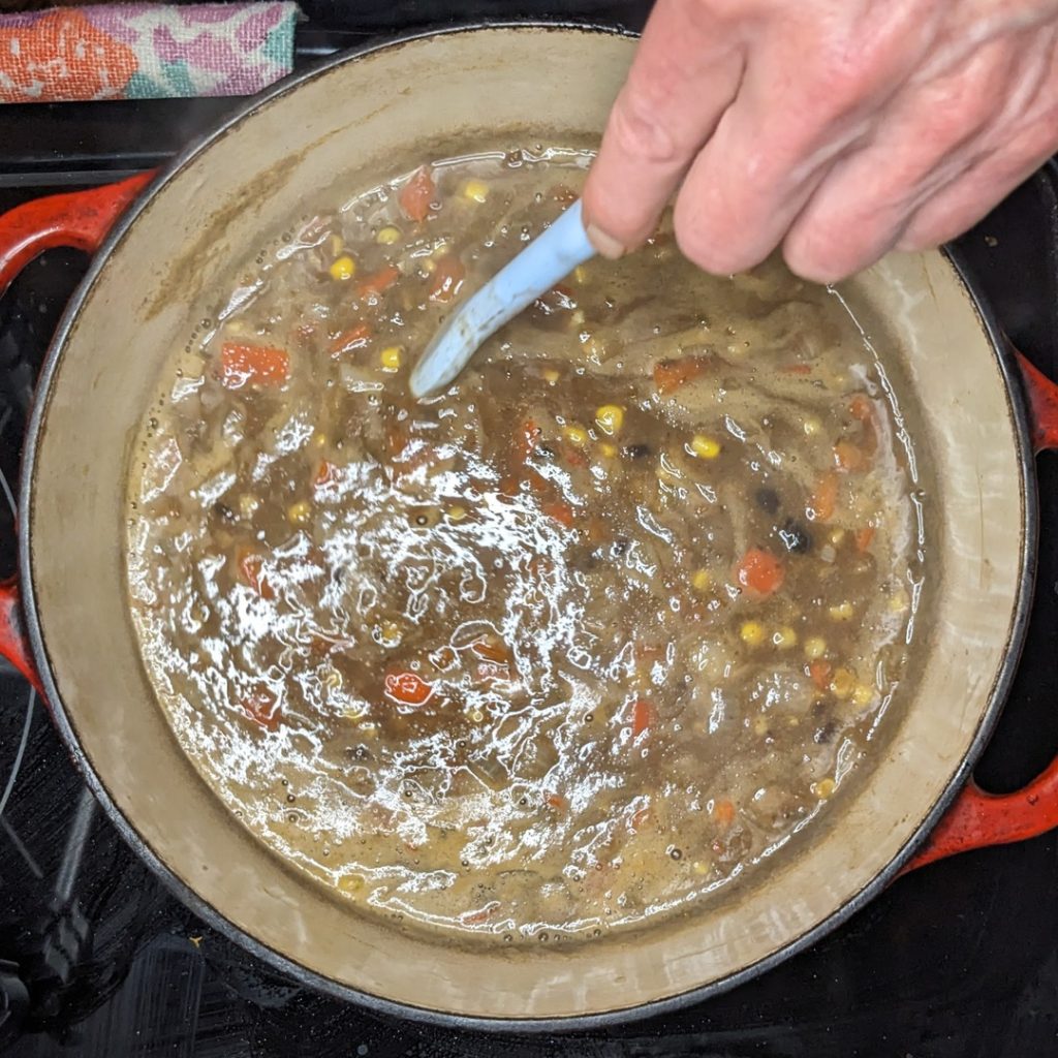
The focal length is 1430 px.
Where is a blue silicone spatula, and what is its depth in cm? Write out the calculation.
Position in the image: (501, 301)
Endpoints: (412, 387), (582, 222)
Size in pixels = sqrt((582 - 412)**2 + (387 - 222)**2) = 237 px
Physical size ~ 6.4 cm
Depth = focal length * physical size / size in pixels = 1430 * 6.4 / 237 = 38.6 cm
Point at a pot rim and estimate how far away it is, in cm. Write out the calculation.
Position in the image: (426, 1012)
Endpoints: (33, 411), (943, 811)
Size in pixels = sqrt((943 - 33)**2 + (811 - 411)**2) = 994 px
Physical size ~ 27.1 cm
Depth = focal length * physical size / size in pixels = 1430 * 27.1 / 994 = 39.0 cm
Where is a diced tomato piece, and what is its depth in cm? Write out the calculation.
Position in the image: (253, 365)
Endpoints: (220, 363), (289, 367)
Size in pixels = sqrt((289 - 220)**2 + (367 - 363)**2) = 69 px
Physical size ~ 2.1 cm
Depth = focal length * physical size / size in pixels = 1430 * 2.1 / 69 = 43.5 cm
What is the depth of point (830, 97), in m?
0.282
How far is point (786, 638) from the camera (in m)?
0.427
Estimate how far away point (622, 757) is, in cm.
42.4
